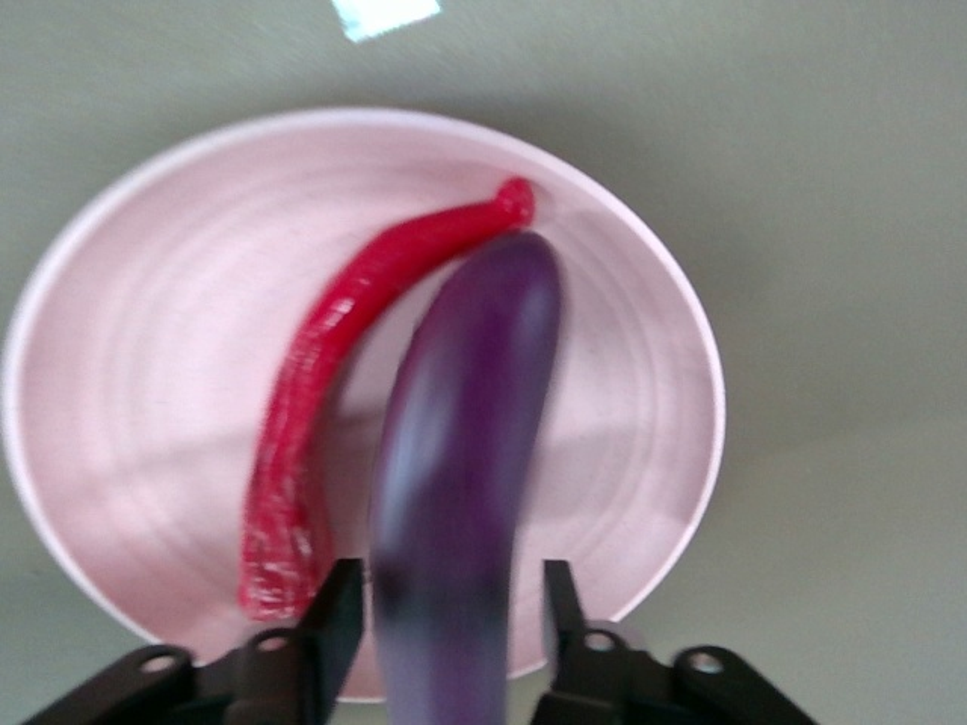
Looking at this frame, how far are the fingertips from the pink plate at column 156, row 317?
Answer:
About 11.2 cm from the pink plate at column 156, row 317.
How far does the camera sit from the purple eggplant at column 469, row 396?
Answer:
It's about 14.2 cm away.
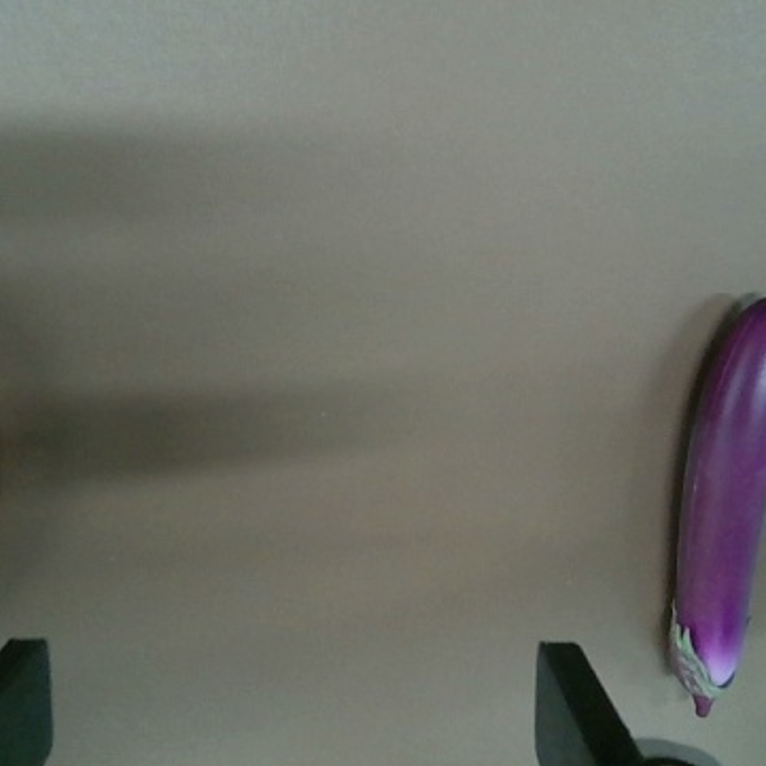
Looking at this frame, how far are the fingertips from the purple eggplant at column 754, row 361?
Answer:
About 29.0 cm from the purple eggplant at column 754, row 361.
